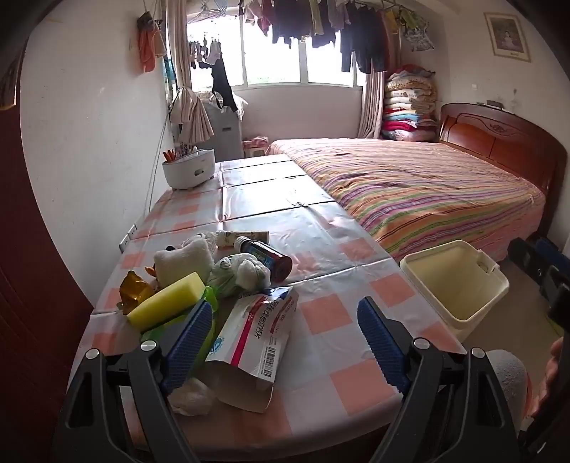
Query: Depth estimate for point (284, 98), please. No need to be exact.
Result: 93 inches.
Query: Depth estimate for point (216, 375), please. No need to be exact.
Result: 8 inches.
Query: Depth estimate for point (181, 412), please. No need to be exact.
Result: 6 inches.
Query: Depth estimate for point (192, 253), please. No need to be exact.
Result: 12 inches.
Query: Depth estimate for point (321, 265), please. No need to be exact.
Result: 14 inches.
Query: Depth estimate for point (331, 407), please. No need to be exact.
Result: 7 inches.
